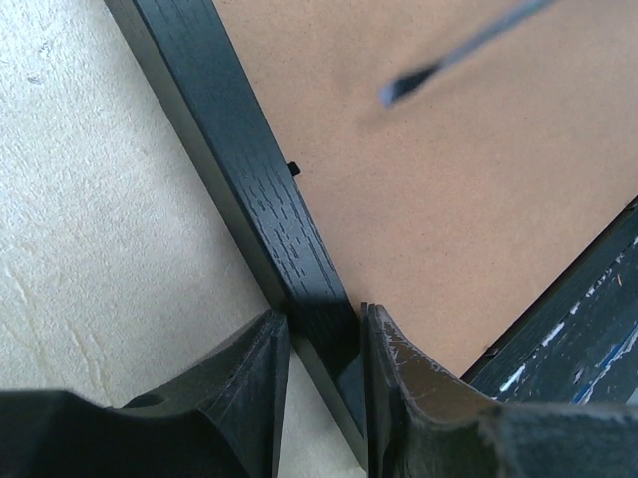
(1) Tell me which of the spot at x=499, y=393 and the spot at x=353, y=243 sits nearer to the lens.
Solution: spot at x=353, y=243
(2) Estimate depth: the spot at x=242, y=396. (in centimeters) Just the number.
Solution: 8.0
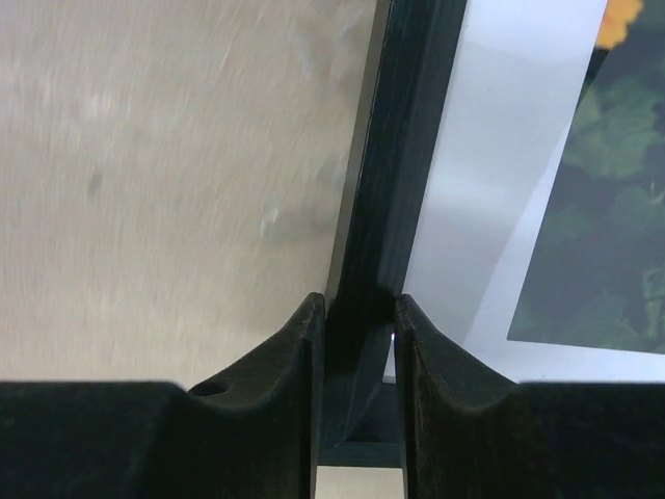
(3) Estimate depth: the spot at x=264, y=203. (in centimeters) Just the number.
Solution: 14.9
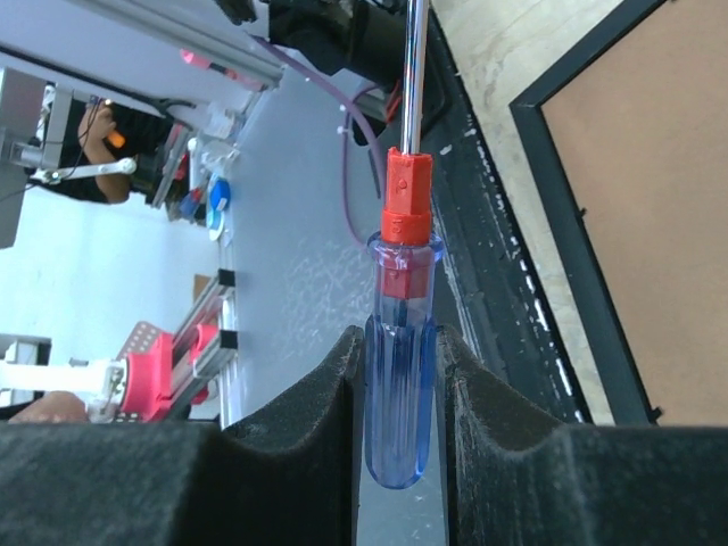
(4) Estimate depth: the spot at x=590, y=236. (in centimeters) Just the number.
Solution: 27.6
